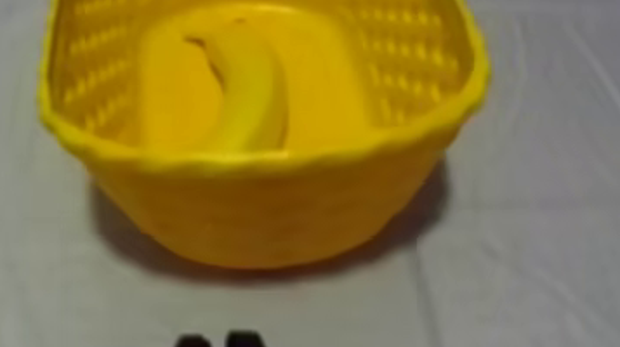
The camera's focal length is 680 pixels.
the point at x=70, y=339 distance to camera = 288 mm
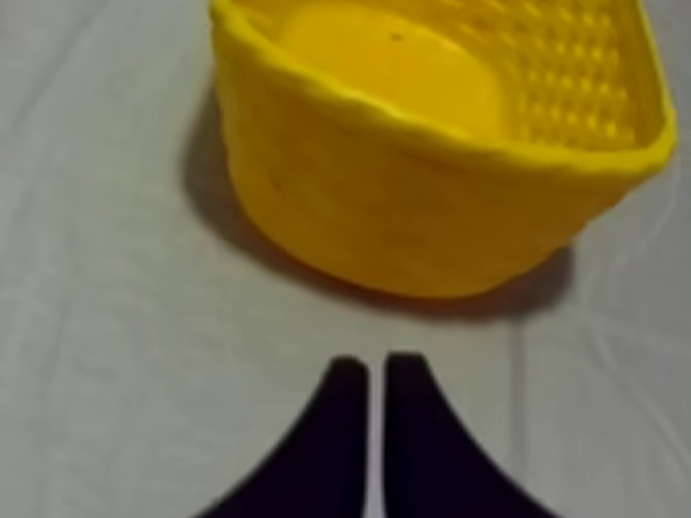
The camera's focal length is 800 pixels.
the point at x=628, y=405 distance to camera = 333 mm
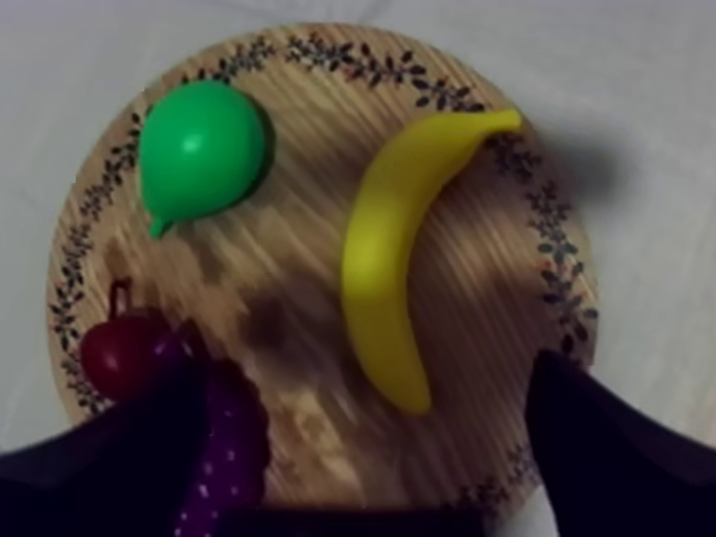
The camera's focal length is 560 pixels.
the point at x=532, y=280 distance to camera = 254 mm
